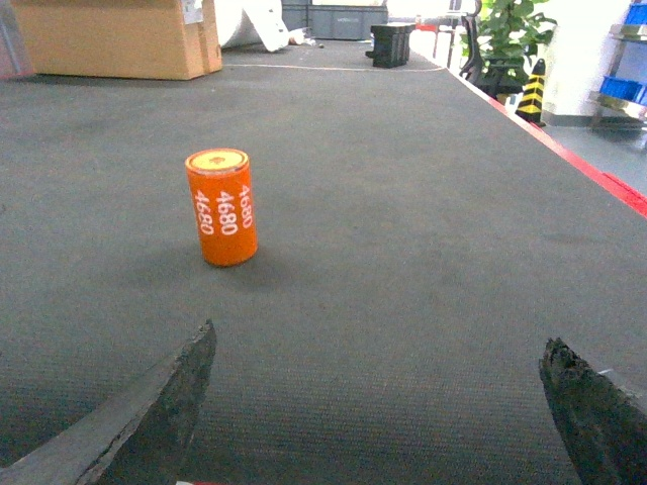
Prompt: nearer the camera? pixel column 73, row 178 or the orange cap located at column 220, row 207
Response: The orange cap located at column 220, row 207, it seems.

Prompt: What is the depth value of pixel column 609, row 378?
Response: Maybe 0.079m.

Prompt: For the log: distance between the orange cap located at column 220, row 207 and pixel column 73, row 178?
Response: Somewhere around 0.301m.

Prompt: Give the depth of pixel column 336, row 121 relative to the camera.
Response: It's 0.773m away.

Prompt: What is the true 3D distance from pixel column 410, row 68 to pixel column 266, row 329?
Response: 1.484m

